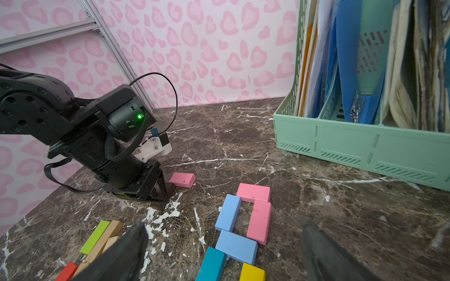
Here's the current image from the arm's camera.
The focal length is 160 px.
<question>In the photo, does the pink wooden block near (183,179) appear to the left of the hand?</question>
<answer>Yes</answer>
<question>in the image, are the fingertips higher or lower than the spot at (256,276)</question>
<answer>Higher</answer>
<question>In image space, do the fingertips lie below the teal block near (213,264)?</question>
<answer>No</answer>
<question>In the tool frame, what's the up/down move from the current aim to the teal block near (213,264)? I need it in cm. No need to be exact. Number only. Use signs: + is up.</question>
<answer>-17</answer>
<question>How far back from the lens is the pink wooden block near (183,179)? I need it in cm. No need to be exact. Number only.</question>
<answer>38</answer>
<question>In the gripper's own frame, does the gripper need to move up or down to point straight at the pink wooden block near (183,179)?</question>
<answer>down</answer>
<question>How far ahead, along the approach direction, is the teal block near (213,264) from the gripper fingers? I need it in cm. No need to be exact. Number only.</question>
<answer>7</answer>
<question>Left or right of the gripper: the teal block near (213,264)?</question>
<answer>left</answer>
